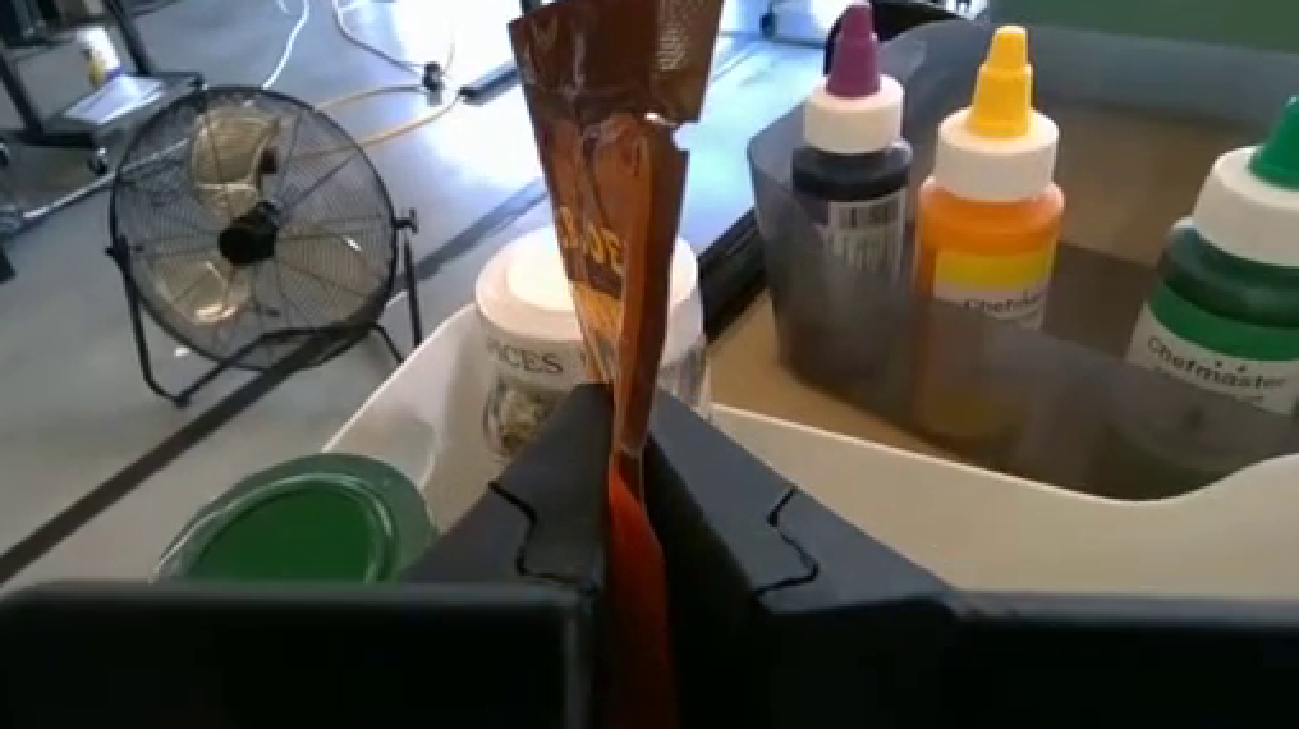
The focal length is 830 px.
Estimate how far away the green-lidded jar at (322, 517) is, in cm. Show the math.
Real span ≈ 3.7 cm
Opposite edges: (196, 515), (431, 519)
Span in pixels = sqrt((431 - 196)^2 + (519 - 515)^2) = 235 px
Depth = focal length * real span / span in pixels = 830 * 3.7 / 235 = 13.1 cm
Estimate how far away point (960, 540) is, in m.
0.19
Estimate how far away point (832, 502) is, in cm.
20.4
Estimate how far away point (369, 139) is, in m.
2.62
